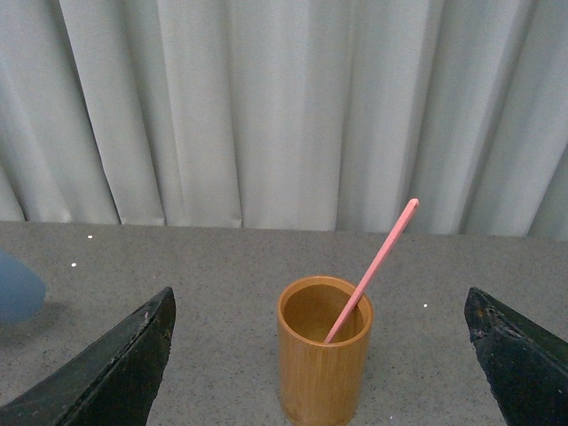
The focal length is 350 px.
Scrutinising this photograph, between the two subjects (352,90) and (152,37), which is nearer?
(152,37)

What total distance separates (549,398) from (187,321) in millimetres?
433

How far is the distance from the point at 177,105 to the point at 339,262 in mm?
341

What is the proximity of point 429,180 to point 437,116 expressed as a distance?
11.4 cm

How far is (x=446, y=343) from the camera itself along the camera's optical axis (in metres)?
0.425

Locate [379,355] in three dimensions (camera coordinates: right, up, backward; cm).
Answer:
(11.1, -16.2, -41.1)

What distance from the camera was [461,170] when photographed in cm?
58.5

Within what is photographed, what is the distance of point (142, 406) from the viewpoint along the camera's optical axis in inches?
3.24

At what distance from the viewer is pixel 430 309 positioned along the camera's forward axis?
0.473 meters

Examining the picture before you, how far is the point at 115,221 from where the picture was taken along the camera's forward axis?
0.653 m

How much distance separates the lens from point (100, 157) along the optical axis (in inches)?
23.16

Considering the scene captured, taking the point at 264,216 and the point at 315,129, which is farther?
the point at 264,216

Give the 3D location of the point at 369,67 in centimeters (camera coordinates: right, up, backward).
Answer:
(12.8, 22.5, -53.0)

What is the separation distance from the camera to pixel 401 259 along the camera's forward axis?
56.6cm

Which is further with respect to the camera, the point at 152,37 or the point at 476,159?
the point at 476,159

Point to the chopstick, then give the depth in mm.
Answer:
(372,266), 304 mm

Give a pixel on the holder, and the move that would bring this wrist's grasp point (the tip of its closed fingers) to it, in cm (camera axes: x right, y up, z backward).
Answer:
[324,382], offset (2.6, -11.6, -19.5)

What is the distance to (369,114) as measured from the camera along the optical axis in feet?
1.844

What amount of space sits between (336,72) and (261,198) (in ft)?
0.802
